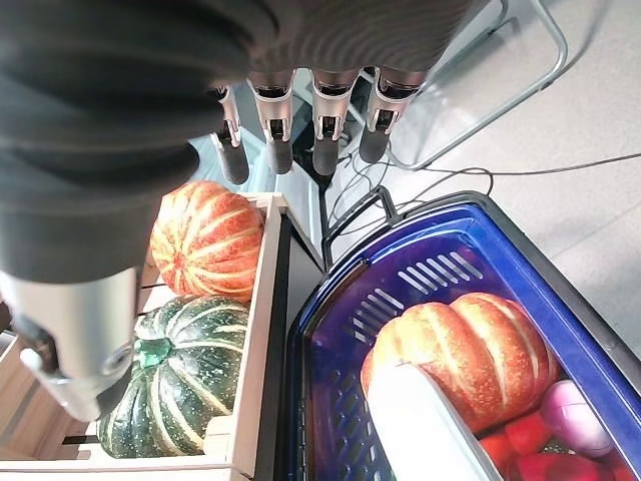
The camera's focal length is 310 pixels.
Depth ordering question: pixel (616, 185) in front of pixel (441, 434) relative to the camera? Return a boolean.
False

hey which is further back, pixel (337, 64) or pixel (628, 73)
Pixel (628, 73)

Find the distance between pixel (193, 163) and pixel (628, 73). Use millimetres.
1145 mm

